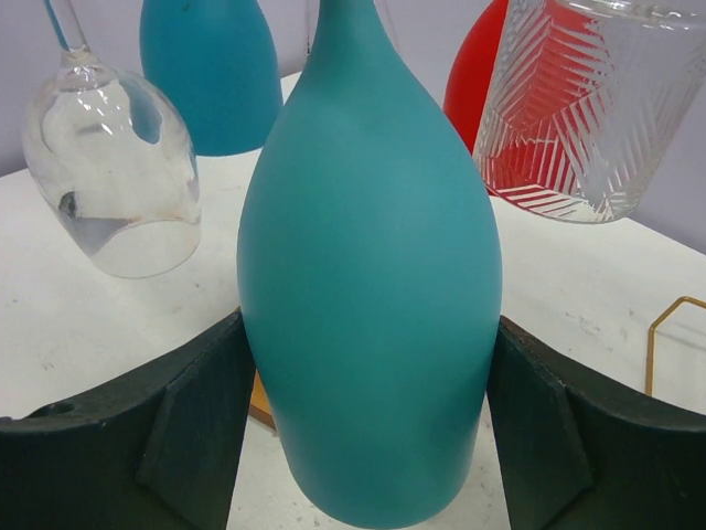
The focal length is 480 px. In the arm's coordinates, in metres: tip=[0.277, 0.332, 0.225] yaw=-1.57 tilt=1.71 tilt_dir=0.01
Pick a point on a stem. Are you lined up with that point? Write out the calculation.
Stem: at (70, 35)
Spot straight below the gripper: (370, 323)
Offset right in the picture ≈ -0.122 m
Offset up in the picture ≈ 0.101 m
Picture right, in the arm's axes = (cos(yaw), sin(yaw)) = (cos(-1.57), sin(-1.57)) = (0.001, -1.000)
Picture up, in the arm's axes = (-sin(yaw), cos(yaw)) = (1.000, 0.001)
Move = offset right × picture right + offset up × picture up = -0.122 × (0.001, -1.000) + 0.101 × (1.000, 0.001) = (0.101, 0.122) m
New position = tip + move = (0.277, 0.332) + (0.101, 0.122) = (0.378, 0.454) m
Distance to move = √(0.101² + 0.122²) = 0.158 m
Lined up (within 0.02 m)? 0.158 ≥ 0.02, so no
